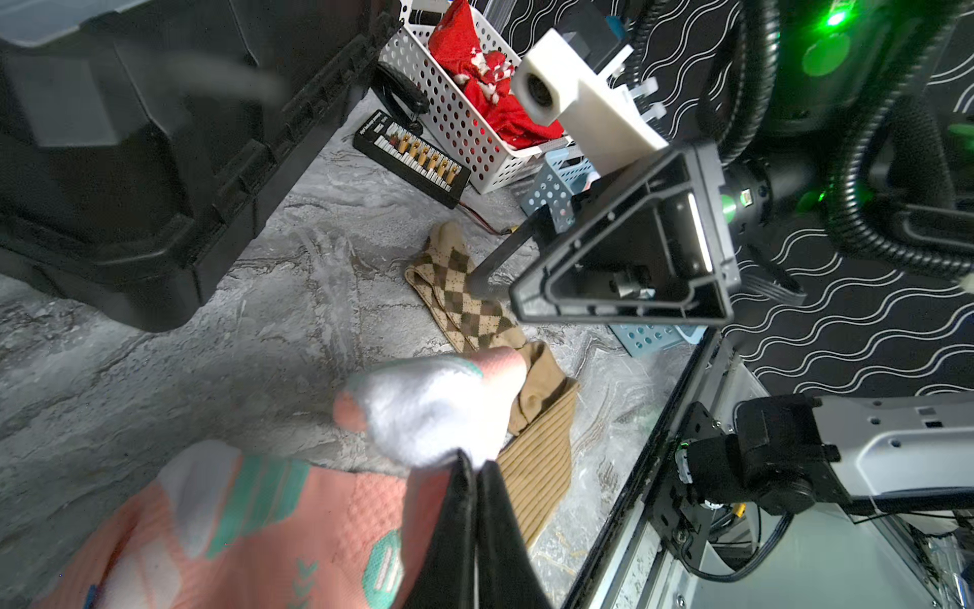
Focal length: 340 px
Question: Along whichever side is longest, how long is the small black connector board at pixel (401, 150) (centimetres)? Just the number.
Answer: 14.1

